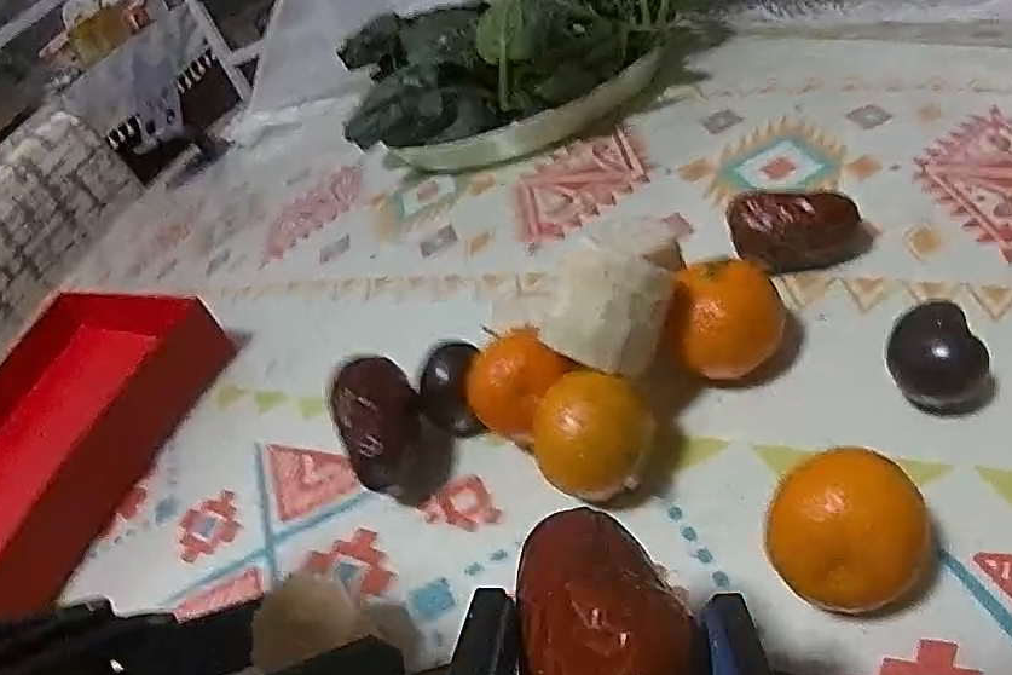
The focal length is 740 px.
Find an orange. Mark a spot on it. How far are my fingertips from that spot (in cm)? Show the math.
Where the fingertips would meet: pixel (606, 622), depth ≈ 12.9 cm
Orange: pixel (850, 531), depth ≈ 14.1 cm
Forward = object depth - fingertip depth = 14.1 - 12.9 = 1.2 cm
Right of the fingertips ≈ 4.8 cm
Down from the fingertips ≈ -1.4 cm
Straight-line distance = √(forward² + right² + down²) = √(1.2² + 4.8² + (-1.4)²) = 5.1 cm
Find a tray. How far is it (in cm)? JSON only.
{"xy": [30, 471], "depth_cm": 33.2}
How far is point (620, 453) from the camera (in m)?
0.184
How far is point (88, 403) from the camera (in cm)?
35.4
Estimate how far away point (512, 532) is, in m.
0.206
